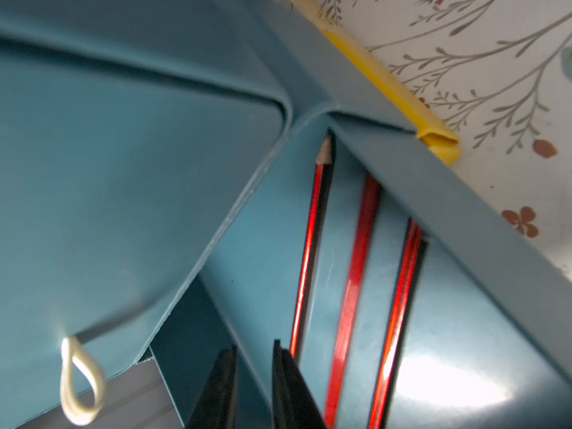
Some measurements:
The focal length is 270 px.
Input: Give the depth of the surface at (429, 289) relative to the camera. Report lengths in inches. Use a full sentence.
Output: The range from the camera to the surface at (429, 289) is 4.5 in.
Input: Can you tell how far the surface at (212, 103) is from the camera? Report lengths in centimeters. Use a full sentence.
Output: The camera is separated from the surface at (212, 103) by 4.4 cm.
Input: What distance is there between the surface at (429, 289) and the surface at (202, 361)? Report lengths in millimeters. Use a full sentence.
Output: The actual distance between the surface at (429, 289) and the surface at (202, 361) is close to 150 mm.
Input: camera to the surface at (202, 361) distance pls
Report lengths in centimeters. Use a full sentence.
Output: The surface at (202, 361) sits 18.3 cm from the camera.
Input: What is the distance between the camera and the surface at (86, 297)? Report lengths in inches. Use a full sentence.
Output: The surface at (86, 297) is at a depth of 2.6 in.
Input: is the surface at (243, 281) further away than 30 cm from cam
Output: no
